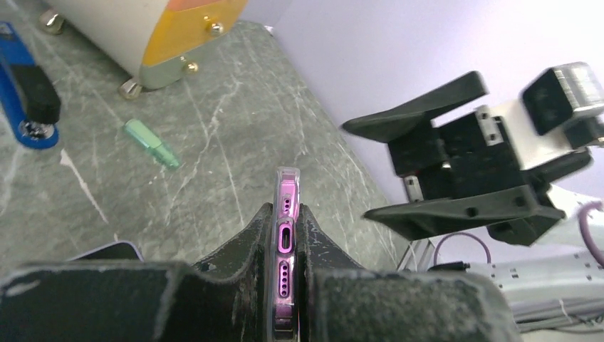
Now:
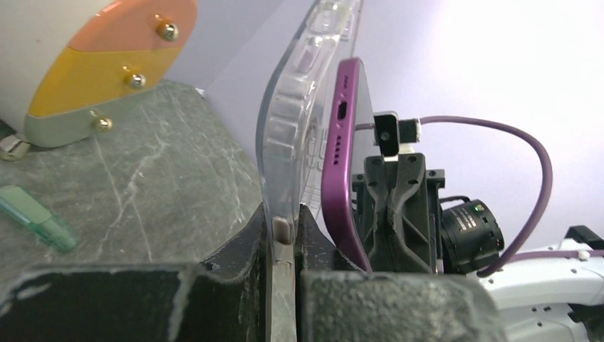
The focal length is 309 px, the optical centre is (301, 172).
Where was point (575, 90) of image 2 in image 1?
out of view
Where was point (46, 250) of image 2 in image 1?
[161, 167]
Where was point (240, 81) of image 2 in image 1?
[307, 16]
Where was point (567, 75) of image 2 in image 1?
out of view
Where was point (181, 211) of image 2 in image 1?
[254, 142]
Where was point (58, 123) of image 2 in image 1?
[160, 69]
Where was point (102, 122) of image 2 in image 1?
[190, 66]
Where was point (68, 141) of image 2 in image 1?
[167, 83]
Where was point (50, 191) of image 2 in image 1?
[158, 123]
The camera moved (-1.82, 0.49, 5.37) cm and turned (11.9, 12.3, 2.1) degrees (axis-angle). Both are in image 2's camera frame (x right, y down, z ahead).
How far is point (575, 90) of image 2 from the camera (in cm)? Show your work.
Match in image 1: out of view, so can't triangulate
Depth ≈ 60.8 cm
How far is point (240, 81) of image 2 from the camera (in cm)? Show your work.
Match in image 1: (307, 16)
Lens distortion: small
Corrected for the turn = (307, 16) rotated by (-11.9, -12.3, -2.1) degrees = (237, 89)
Shift in y = 89 - 81 = 8 px, too small to triangulate
Depth ≈ 83.9 cm
